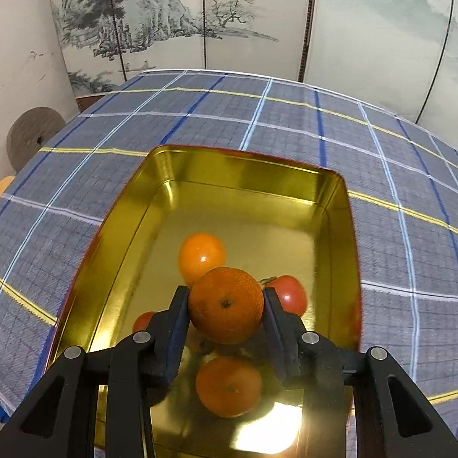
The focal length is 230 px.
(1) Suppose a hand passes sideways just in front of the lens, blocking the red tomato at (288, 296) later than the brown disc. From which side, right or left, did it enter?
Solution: left
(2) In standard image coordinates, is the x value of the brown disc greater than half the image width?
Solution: no
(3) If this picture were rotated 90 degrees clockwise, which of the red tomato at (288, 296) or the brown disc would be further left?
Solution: the red tomato
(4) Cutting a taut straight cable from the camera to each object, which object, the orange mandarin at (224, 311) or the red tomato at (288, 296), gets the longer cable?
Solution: the red tomato
